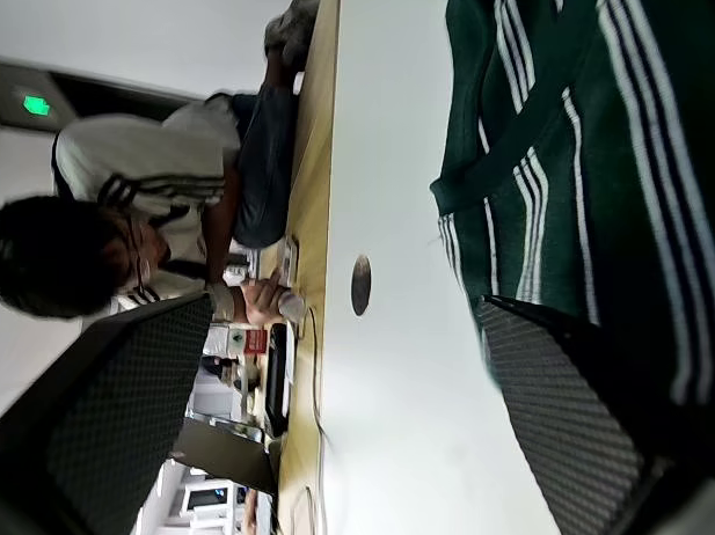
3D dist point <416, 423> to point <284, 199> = 76.3 cm
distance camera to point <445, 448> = 15.5 cm
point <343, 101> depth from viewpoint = 38.7 cm
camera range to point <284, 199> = 87.0 cm
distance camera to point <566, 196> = 10.4 cm
